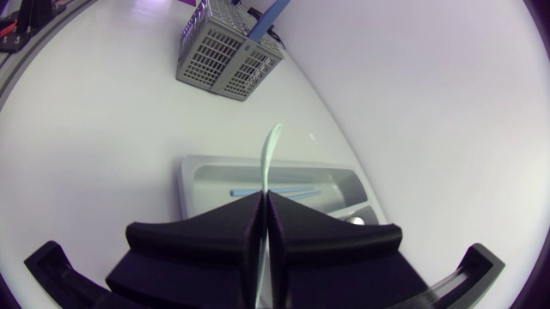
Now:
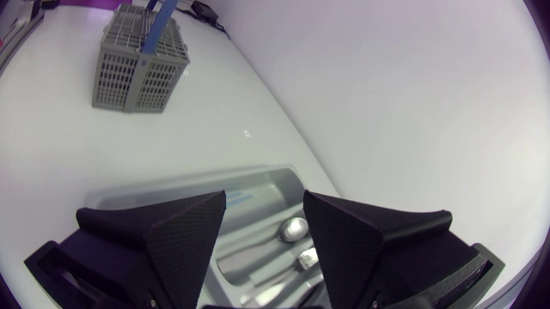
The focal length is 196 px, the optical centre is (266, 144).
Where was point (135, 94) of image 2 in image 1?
[228, 76]
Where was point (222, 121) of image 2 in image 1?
[292, 120]
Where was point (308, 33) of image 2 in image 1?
[363, 52]
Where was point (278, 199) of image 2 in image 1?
[339, 198]
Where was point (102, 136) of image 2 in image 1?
[189, 108]
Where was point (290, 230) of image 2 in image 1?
hidden
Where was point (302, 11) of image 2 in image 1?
[357, 31]
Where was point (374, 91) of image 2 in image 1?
[420, 112]
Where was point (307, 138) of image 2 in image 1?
[356, 150]
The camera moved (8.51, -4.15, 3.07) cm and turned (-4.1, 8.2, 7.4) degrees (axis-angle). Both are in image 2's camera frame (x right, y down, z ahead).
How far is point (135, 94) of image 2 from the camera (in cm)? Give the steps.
In image 1: (228, 76)
Lens distortion: too large to triangulate
Estimated depth ≈ 24.7 cm
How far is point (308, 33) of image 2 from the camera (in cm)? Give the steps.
In image 1: (363, 52)
Lens distortion: too large to triangulate
Estimated depth ≈ 65.5 cm
